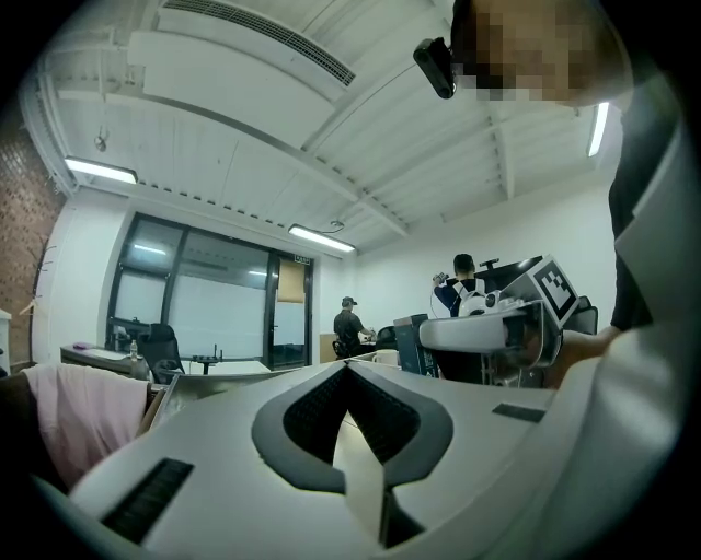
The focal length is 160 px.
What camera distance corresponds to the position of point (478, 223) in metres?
2.184

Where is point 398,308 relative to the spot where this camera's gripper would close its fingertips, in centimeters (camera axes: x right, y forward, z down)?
(88.4, 289.3, 49.1)

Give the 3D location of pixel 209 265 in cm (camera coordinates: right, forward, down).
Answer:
(-235.8, 227.6, -25.0)

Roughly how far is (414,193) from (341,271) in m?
2.364

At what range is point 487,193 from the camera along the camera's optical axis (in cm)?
191.7

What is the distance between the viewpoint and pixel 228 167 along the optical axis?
1482 millimetres

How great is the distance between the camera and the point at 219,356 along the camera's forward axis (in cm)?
213.3

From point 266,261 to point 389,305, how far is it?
2557mm

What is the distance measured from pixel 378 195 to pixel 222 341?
10.992 feet

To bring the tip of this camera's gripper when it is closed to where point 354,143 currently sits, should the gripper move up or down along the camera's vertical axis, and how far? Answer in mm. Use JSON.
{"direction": "up", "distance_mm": 1457}

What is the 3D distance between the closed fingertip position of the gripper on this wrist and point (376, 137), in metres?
1.939

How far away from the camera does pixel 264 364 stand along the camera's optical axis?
258.2 cm

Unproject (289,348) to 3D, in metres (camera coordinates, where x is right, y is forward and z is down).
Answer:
(-1.183, 2.978, 1.335)

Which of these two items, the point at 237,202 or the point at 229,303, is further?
the point at 229,303

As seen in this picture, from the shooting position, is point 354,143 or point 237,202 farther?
point 237,202

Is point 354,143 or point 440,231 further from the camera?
point 440,231

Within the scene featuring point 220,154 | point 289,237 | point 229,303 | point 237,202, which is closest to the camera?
point 220,154

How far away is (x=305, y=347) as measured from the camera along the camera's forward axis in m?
3.221

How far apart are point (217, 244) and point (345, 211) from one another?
7.532ft

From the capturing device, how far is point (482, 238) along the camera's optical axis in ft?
6.987

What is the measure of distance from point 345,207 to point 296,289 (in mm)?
1902

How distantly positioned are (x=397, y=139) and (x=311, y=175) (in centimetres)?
97.2

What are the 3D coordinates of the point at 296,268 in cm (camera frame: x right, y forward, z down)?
(-114.9, 340.1, -24.6)

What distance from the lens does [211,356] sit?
6.688ft

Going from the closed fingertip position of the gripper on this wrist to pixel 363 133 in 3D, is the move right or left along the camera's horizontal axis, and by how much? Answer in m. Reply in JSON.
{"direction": "right", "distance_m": 0.115}

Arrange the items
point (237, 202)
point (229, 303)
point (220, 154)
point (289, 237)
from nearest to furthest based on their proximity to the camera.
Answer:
1. point (220, 154)
2. point (237, 202)
3. point (229, 303)
4. point (289, 237)

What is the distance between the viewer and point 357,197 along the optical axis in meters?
2.021
